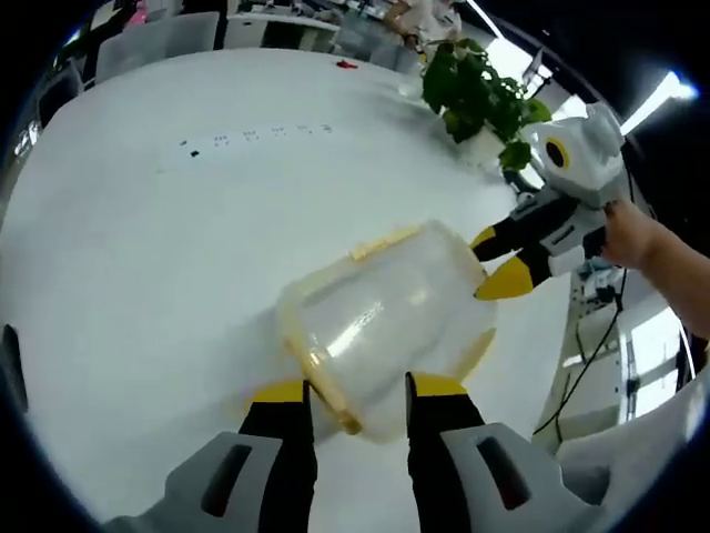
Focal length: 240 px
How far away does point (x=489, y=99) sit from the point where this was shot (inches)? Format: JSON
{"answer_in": 13.3}
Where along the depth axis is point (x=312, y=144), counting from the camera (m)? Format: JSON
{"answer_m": 0.297}
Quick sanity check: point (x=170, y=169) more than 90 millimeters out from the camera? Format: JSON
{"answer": true}
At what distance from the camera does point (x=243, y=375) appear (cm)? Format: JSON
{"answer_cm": 14.8}
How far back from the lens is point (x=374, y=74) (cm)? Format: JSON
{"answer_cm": 64.4}
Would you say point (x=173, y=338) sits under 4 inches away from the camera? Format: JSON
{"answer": false}
